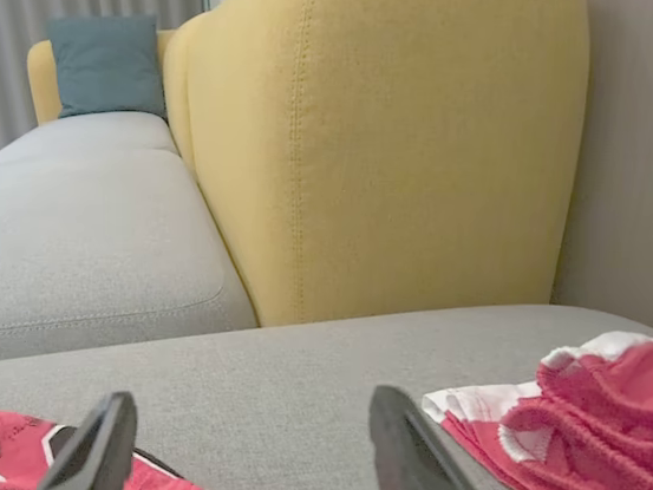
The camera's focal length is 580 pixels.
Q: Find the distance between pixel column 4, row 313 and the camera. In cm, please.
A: 56.6 centimeters
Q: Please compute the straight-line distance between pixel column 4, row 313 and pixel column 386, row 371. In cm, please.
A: 41.9 centimeters
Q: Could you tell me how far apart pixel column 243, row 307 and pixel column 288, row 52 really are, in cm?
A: 27.0 centimeters
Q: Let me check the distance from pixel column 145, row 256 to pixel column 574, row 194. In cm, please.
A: 47.1 centimeters
